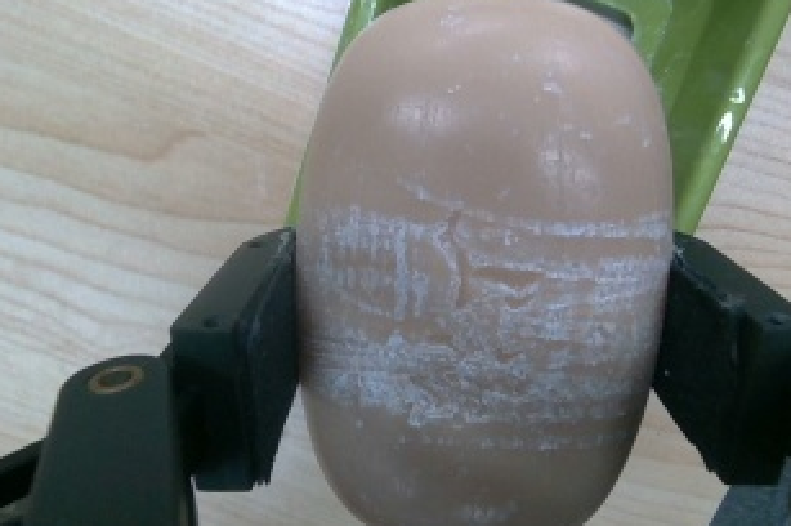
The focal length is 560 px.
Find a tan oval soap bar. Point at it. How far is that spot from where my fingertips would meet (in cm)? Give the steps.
Where the fingertips would meet: pixel (481, 282), depth ≈ 11.2 cm
Tan oval soap bar: pixel (485, 220), depth ≈ 7.1 cm
Forward = object depth − fingertip depth = 7.1 − 11.2 = -4.1 cm
Right of the fingertips ≈ -0.3 cm
Down from the fingertips ≈ -1.0 cm
Straight-line distance = √(forward² + right² + down²) = √((-4.1)² + (-0.3)² + (-1.0)²) = 4.2 cm
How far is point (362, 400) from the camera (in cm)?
8.0
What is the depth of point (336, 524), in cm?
18.9
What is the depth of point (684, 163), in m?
0.138
